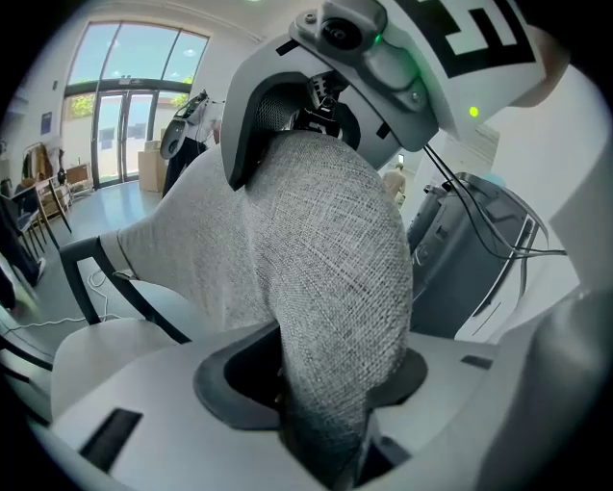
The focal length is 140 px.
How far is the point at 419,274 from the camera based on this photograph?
71.8 centimetres

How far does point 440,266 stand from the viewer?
1.919ft

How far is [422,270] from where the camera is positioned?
0.699m

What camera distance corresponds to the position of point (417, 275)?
2.414 ft

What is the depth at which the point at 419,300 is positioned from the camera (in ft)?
2.167
